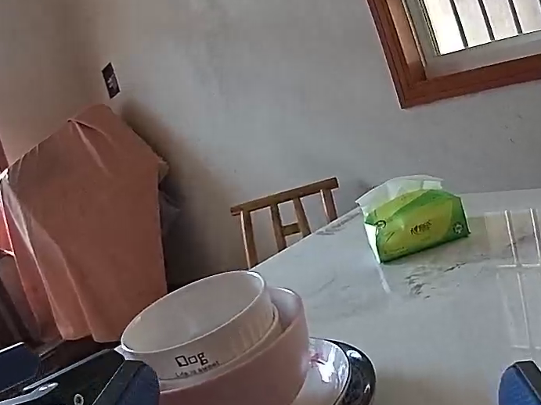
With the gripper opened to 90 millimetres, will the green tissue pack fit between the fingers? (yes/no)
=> No
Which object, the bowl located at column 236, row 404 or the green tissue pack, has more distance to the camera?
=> green tissue pack
